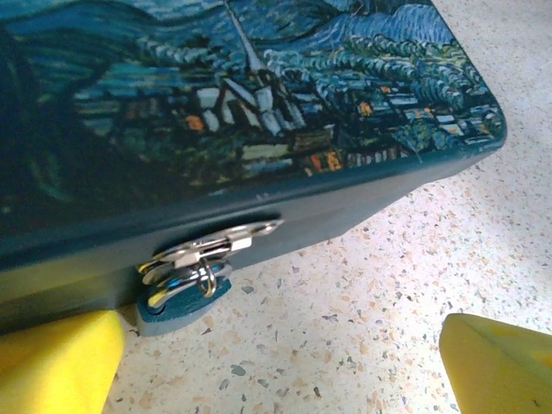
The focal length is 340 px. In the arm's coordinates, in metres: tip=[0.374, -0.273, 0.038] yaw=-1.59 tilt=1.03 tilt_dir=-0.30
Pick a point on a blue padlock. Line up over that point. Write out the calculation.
Blue padlock: pixel (177, 306)
Spot straight below the gripper: (249, 339)
Error right in the picture ≈ -0.029 m
Error up in the picture ≈ 0.004 m
Picture right, in the arm's axes = (cos(yaw), sin(yaw)) = (cos(-1.59), sin(-1.59)) = (-0.019, -1.000)
Picture up, in the arm's axes = (-sin(yaw), cos(yaw)) = (1.000, -0.019)
Move = error right × picture right + error up × picture up = -0.029 × (-0.019, -1.000) + 0.004 × (1.000, -0.019) = (0.005, 0.029) m
Target = tip + move = (0.374, -0.273) + (0.005, 0.029) = (0.379, -0.244) m
Length of the move = √(0.005² + 0.029²) = 0.029 m
Lined up before the move (within 0.02 m)? 0.029 ≥ 0.02, so no
